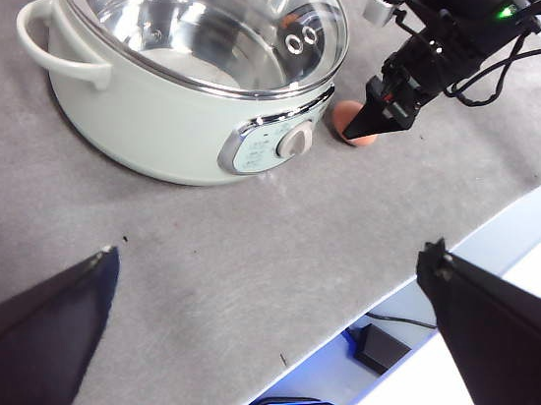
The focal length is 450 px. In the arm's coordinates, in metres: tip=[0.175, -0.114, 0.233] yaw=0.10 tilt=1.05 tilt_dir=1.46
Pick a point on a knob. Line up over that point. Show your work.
Knob: pixel (295, 144)
Where the gripper would land: (160, 403)
Gap right in the picture ≈ 0.070 m
Gap up in the picture ≈ 0.175 m
Picture right, in the arm's axes = (cos(yaw), sin(yaw)) = (cos(0.10), sin(0.10)) = (0.995, 0.100)
Picture up, in the arm's axes = (-sin(yaw), cos(yaw)) = (-0.100, 0.995)
Move = gap right × picture right + gap up × picture up = 0.070 × (0.995, 0.100) + 0.175 × (-0.100, 0.995) = (0.052, 0.181) m
Goal = tip + move = (0.175, -0.114) + (0.052, 0.181) = (0.227, 0.067) m
Length of the move = √(0.052² + 0.181²) = 0.188 m
Lined up before moving (within 0.02 m)? 0.188 ≥ 0.02, so no
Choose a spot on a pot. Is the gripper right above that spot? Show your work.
Pot: pixel (192, 58)
Where the gripper would land: (160, 403)
Gap right in the picture ≈ -0.016 m, ignoring height (the point only appears right of the landing spot because of the viewpoint)
Gap up in the picture ≈ 0.333 m
Picture right, in the arm's axes = (cos(yaw), sin(yaw)) = (cos(0.10), sin(0.10)) = (0.995, 0.100)
Picture up, in the arm's axes = (-sin(yaw), cos(yaw)) = (-0.100, 0.995)
Move = gap right × picture right + gap up × picture up = -0.016 × (0.995, 0.100) + 0.333 × (-0.100, 0.995) = (-0.049, 0.330) m
Goal = tip + move = (0.175, -0.114) + (-0.049, 0.330) = (0.126, 0.216) m
Length of the move = √((-0.049)² + 0.330²) = 0.334 m
Lined up (within 0.02 m)? 0.334 ≥ 0.02, so no
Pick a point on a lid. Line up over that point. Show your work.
Lid: pixel (225, 14)
Where the gripper would land: (160, 403)
Gap right in the picture ≈ 0.007 m
Gap up in the picture ≈ 0.351 m
Picture right, in the arm's axes = (cos(yaw), sin(yaw)) = (cos(0.10), sin(0.10)) = (0.995, 0.100)
Picture up, in the arm's axes = (-sin(yaw), cos(yaw)) = (-0.100, 0.995)
Move = gap right × picture right + gap up × picture up = 0.007 × (0.995, 0.100) + 0.351 × (-0.100, 0.995) = (-0.028, 0.350) m
Goal = tip + move = (0.175, -0.114) + (-0.028, 0.350) = (0.147, 0.236) m
Length of the move = √((-0.028)² + 0.350²) = 0.351 m
Lined up before moving (within 0.02 m)? 0.351 ≥ 0.02, so no
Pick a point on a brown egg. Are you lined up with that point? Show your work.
Brown egg: pixel (347, 109)
Where the gripper would land: (160, 403)
Gap right in the picture ≈ 0.163 m
Gap up in the picture ≈ 0.302 m
Picture right, in the arm's axes = (cos(yaw), sin(yaw)) = (cos(0.10), sin(0.10)) = (0.995, 0.100)
Picture up, in the arm's axes = (-sin(yaw), cos(yaw)) = (-0.100, 0.995)
Move = gap right × picture right + gap up × picture up = 0.163 × (0.995, 0.100) + 0.302 × (-0.100, 0.995) = (0.132, 0.317) m
Goal = tip + move = (0.175, -0.114) + (0.132, 0.317) = (0.307, 0.203) m
Length of the move = √(0.132² + 0.317²) = 0.343 m
Lined up (within 0.02 m)? 0.343 ≥ 0.02, so no
